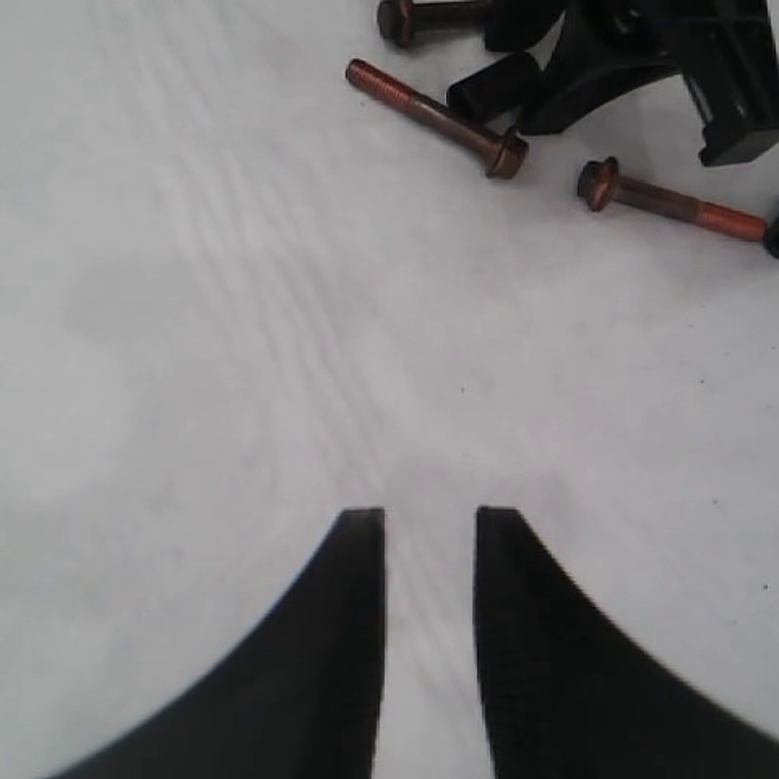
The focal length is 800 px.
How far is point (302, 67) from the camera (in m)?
0.30
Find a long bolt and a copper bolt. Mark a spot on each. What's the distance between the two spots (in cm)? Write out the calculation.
Long bolt: at (502, 153), depth ≈ 28.8 cm
Copper bolt: at (602, 185), depth ≈ 29.1 cm
Gap across the image ≈ 3.8 cm
Depth gap = 29.1 - 28.8 = 0.3 cm
Total distance = √(gap across the image² + depth gap²) = √(3.8² + 0.3²) = 3.8 cm
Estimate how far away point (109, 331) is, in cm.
24.9
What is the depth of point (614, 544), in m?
0.25
